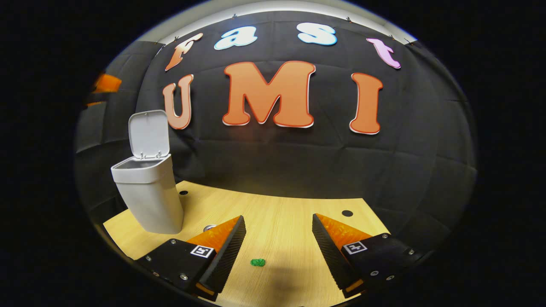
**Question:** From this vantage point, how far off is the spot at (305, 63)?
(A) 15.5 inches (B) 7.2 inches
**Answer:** (A) 15.5 inches

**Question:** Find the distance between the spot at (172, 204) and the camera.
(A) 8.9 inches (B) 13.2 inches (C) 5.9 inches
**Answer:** (B) 13.2 inches

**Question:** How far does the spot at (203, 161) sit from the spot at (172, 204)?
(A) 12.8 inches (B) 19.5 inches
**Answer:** (A) 12.8 inches

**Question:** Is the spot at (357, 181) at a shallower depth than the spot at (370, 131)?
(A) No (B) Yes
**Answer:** (A) No

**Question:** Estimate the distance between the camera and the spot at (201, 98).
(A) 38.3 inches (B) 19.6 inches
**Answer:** (B) 19.6 inches

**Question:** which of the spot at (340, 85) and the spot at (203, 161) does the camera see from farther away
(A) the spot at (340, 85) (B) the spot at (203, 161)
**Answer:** (B) the spot at (203, 161)

